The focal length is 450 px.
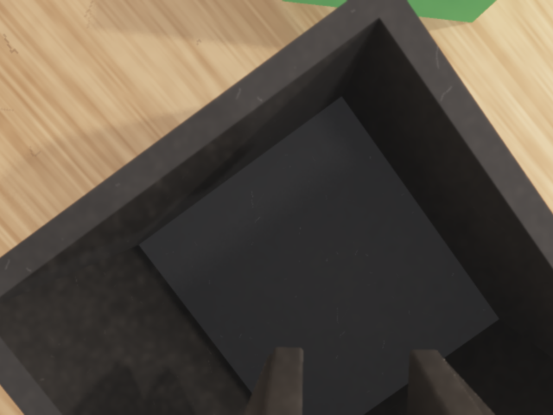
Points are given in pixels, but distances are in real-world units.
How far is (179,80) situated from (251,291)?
0.085 m

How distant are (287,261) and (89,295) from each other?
0.072 metres

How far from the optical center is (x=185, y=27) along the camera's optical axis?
17.4 centimetres

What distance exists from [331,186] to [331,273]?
0.111 feet

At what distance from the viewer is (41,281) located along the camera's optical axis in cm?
10.8

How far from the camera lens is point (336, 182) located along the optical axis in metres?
0.172

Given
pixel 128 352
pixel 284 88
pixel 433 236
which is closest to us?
pixel 284 88

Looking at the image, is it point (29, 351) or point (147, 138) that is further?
point (147, 138)

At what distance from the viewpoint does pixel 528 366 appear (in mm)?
138

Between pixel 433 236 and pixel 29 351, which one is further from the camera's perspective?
pixel 433 236

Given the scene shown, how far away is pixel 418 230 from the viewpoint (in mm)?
171

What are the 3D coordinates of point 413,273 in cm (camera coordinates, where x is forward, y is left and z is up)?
(17.3, -5.3, -2.6)

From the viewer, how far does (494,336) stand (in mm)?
164

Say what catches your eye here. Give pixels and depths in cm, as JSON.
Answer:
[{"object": "bin", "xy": [311, 255], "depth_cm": 17.5}]

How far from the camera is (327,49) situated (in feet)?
0.280

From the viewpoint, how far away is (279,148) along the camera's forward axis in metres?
0.172

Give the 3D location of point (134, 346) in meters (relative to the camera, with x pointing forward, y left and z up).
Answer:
(0.131, 0.040, -0.039)

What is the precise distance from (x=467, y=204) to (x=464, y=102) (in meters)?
0.035
